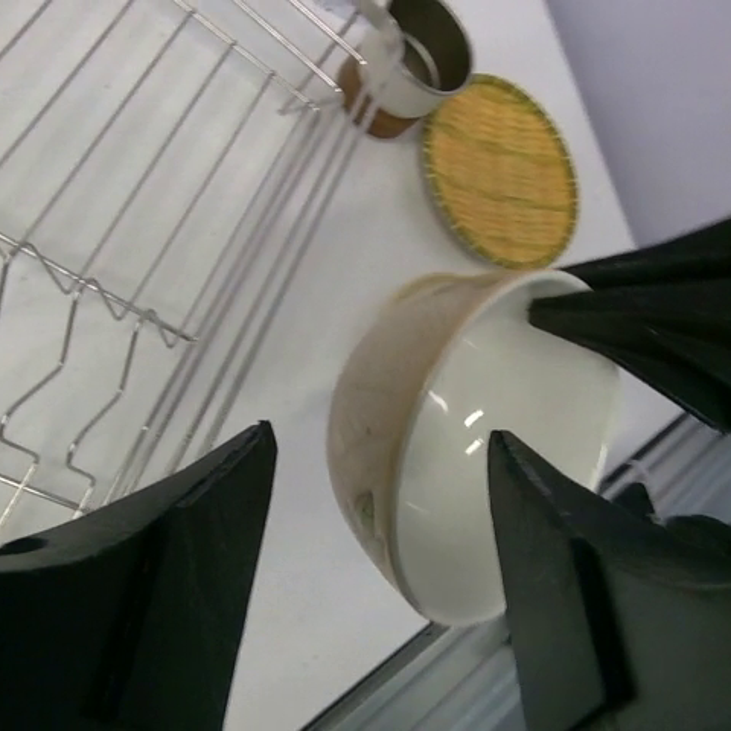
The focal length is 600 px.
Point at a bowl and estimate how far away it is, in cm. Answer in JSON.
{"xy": [529, 387], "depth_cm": 23.3}
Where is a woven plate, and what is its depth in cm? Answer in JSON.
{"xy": [498, 163], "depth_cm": 53.7}
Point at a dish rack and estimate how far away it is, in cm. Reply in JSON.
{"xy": [133, 160], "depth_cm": 36.8}
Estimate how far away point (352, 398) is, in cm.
17.4
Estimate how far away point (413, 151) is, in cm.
49.1
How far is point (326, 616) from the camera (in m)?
0.402
